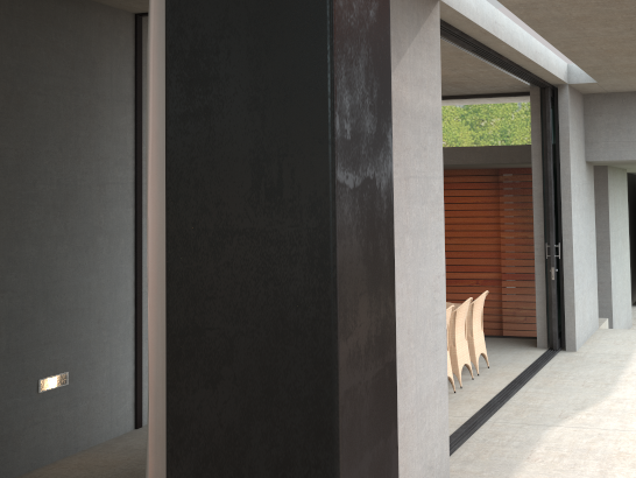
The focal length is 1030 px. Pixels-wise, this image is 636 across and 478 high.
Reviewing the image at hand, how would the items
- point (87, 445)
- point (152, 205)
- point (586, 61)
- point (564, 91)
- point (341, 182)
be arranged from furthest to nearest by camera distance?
point (564, 91) → point (586, 61) → point (87, 445) → point (152, 205) → point (341, 182)

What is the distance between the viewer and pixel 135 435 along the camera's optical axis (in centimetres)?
728

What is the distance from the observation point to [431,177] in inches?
264

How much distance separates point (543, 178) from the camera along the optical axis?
42.0ft

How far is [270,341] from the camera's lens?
2.21 feet

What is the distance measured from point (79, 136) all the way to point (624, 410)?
5.42 m

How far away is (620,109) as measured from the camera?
1370 centimetres

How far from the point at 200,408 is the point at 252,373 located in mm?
44

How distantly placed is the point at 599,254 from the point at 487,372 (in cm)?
613

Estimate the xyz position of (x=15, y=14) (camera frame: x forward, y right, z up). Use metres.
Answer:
(6.12, -1.82, 1.35)

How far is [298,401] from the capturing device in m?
0.67

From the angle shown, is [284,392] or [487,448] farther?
[487,448]

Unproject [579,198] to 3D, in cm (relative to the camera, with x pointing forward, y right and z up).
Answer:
(1328, 338, 52)

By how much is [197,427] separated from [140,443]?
6553 mm

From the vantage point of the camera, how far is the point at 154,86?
4.40m

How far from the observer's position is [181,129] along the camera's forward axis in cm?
69

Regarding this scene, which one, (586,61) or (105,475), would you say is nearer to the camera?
(105,475)

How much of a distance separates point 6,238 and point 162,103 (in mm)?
2138

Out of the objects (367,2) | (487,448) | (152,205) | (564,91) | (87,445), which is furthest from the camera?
(564,91)

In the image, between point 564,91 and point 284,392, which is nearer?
point 284,392

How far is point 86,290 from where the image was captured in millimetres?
6886

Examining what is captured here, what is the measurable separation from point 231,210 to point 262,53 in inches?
4.1

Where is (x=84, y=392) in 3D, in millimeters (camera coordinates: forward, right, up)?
(6892, -1516, -982)
